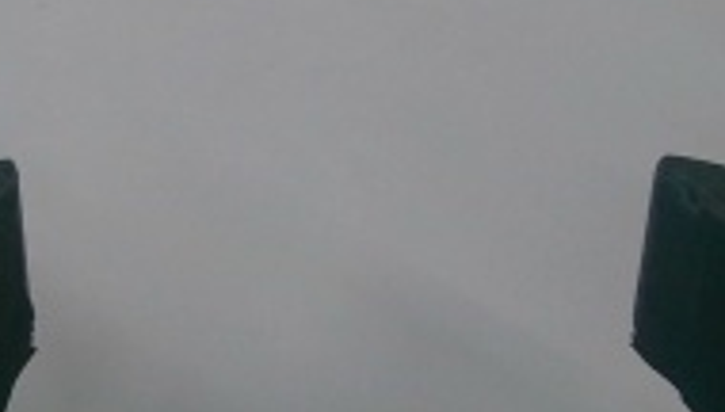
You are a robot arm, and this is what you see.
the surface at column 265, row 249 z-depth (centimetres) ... 16.6
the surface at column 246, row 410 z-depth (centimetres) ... 14.4
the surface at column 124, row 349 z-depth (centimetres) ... 14.3
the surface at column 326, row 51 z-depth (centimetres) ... 20.7
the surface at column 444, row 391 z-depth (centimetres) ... 15.8
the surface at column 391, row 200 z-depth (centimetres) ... 18.3
